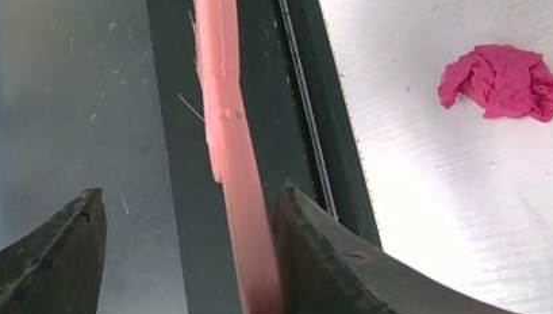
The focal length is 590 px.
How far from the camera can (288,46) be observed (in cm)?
42.1

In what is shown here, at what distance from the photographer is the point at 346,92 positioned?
38.2cm

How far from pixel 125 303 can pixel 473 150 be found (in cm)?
31.0

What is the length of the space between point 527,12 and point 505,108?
5.5 cm

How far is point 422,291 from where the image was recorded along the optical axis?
0.293 feet

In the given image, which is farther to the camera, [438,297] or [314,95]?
[314,95]

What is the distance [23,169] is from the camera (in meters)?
0.62

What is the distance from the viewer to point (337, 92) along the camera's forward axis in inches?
15.33

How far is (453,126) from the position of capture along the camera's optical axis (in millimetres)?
338

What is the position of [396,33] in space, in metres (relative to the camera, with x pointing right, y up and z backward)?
(0.071, 0.076, -0.365)

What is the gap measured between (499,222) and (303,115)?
144mm

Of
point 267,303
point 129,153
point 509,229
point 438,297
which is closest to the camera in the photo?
point 438,297

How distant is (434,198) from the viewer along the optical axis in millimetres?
341

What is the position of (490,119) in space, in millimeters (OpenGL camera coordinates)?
(111, 20, -326)

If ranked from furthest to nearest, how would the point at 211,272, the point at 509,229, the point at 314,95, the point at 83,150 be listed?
the point at 83,150 > the point at 211,272 > the point at 314,95 > the point at 509,229

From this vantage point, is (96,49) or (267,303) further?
(96,49)

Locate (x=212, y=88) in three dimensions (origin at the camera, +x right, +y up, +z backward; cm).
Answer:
(-1.8, 1.9, -15.8)

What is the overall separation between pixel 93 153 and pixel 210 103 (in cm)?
41.4

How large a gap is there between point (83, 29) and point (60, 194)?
0.17 m

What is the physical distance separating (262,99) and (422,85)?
0.391ft

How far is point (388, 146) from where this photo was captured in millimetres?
360

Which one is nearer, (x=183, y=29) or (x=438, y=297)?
(x=438, y=297)

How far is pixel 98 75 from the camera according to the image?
552 mm
